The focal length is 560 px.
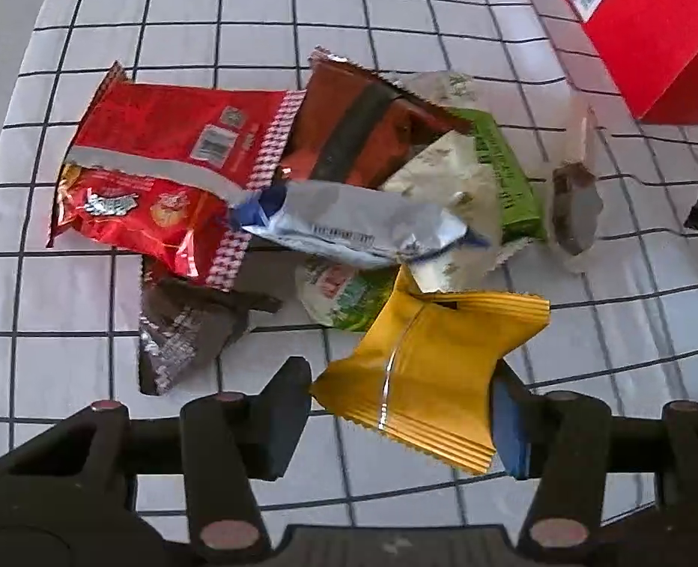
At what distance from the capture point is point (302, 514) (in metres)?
0.214

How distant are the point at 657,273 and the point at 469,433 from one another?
22.2 cm

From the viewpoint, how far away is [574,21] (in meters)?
0.377

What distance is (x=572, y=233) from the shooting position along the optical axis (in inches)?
10.61

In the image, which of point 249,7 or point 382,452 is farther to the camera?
point 249,7

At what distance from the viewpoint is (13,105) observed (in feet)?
0.857

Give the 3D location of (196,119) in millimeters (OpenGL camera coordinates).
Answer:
(-69, 72, -236)

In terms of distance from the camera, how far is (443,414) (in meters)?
0.137

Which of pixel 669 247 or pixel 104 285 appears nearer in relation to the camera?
pixel 104 285

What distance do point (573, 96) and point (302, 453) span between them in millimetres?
274

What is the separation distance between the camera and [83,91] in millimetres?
273

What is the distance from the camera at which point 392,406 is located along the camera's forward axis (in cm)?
14.2

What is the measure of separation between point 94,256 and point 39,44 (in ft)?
0.499

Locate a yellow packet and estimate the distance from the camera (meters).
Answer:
(431, 374), 0.141 meters

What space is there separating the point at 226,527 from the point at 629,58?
390 mm

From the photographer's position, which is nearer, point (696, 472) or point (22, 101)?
point (696, 472)

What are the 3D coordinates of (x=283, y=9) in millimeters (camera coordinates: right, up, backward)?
(-44, 171, -321)

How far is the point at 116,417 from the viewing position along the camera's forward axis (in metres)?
0.093
